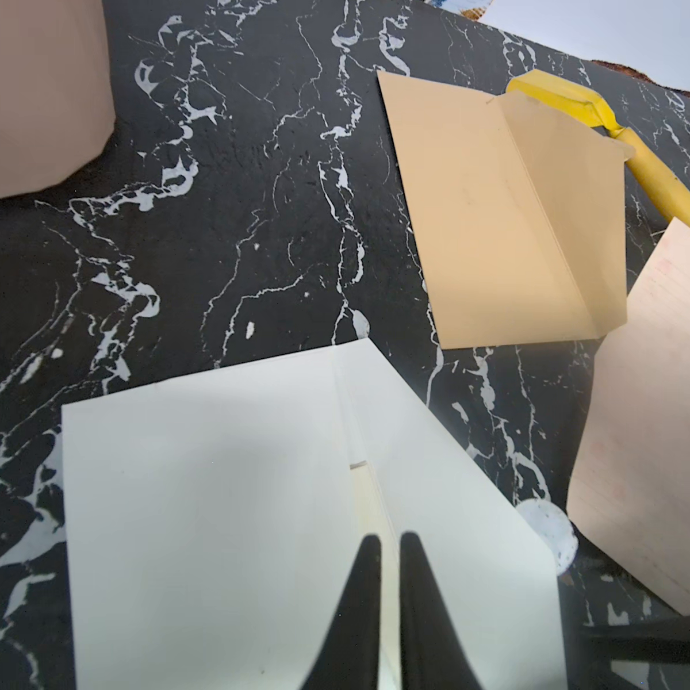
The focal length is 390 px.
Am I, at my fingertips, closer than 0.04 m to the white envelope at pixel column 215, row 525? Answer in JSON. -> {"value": false}
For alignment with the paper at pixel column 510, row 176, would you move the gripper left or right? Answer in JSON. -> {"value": "right"}
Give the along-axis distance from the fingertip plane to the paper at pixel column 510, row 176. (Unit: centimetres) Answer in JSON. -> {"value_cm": 24.5}
